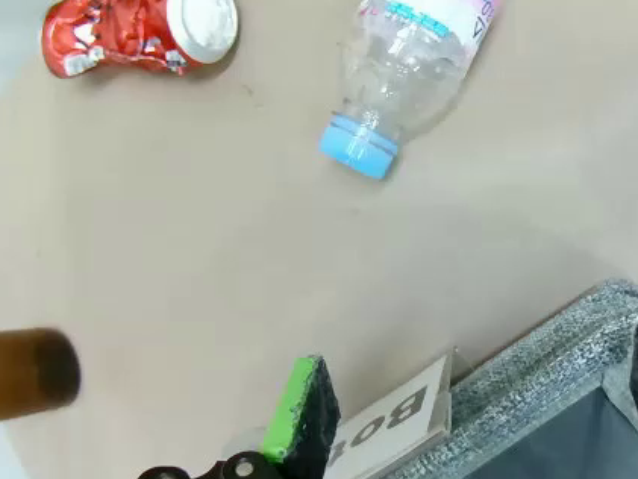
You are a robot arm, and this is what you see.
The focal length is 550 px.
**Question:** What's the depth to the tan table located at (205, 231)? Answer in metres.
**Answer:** 0.265

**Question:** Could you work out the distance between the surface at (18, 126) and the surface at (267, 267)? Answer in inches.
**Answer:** 6.9

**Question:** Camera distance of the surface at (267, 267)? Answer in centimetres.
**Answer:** 25.9

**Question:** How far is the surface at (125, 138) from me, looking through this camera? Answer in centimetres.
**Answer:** 27.6

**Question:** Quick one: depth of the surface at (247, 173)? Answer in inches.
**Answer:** 10.4

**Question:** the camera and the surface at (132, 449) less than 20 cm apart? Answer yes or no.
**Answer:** No.

